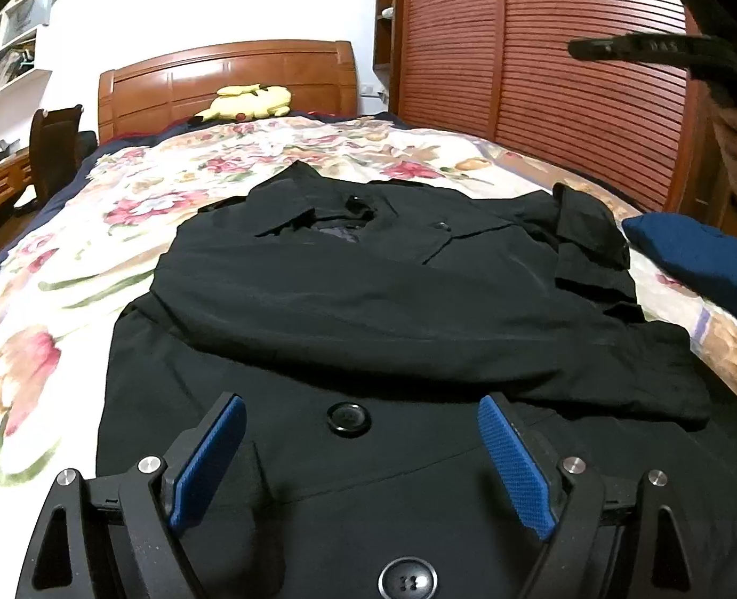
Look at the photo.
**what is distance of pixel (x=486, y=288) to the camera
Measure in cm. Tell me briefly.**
Roughly 28.3 cm.

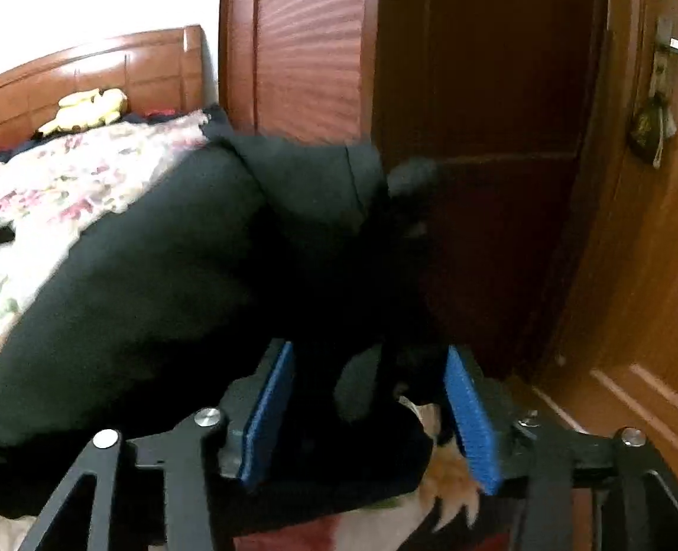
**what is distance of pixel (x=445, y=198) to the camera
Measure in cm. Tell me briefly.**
Roughly 51.2 cm.

